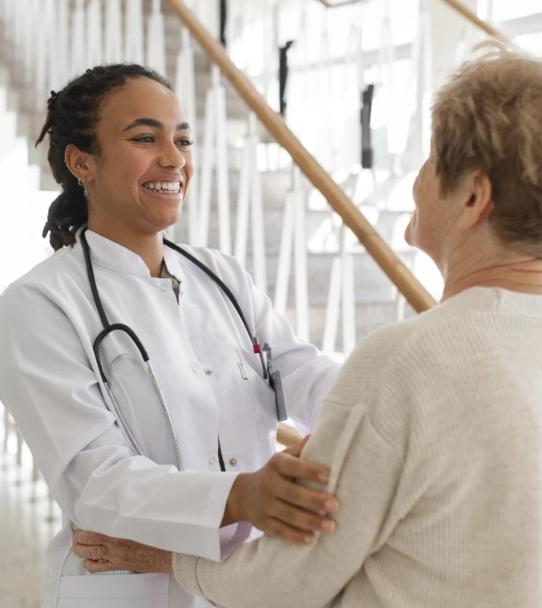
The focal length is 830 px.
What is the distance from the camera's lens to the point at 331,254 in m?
3.98

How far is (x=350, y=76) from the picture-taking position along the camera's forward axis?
7.01m

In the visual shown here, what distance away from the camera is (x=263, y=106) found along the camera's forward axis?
8.82ft

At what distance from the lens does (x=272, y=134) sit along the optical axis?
2651 millimetres

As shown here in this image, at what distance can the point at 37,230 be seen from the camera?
9515mm

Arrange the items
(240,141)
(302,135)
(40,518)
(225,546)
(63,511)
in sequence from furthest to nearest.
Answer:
1. (302,135)
2. (240,141)
3. (40,518)
4. (63,511)
5. (225,546)

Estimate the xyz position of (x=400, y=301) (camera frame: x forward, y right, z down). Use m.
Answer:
(2.53, 0.39, -0.01)

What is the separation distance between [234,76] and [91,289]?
1648 mm

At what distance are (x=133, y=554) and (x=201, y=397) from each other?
0.89ft

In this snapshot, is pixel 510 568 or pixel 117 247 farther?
pixel 117 247

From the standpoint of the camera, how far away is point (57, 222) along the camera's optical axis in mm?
1598

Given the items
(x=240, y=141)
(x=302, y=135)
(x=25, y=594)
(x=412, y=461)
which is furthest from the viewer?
(x=302, y=135)

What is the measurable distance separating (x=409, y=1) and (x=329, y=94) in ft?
6.97

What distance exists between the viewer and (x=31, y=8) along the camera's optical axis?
16.7ft

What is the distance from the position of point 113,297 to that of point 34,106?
383 cm

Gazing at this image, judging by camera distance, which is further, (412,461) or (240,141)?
(240,141)

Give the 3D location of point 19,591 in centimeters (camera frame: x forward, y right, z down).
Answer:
(327, -98, 111)

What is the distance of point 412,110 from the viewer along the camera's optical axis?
19.7 ft

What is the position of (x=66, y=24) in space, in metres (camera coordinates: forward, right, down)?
(4.58, -1.13, -1.54)

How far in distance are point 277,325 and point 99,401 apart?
1.65ft

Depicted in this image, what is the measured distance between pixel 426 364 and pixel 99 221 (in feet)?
2.74

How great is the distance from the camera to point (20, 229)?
10.1m
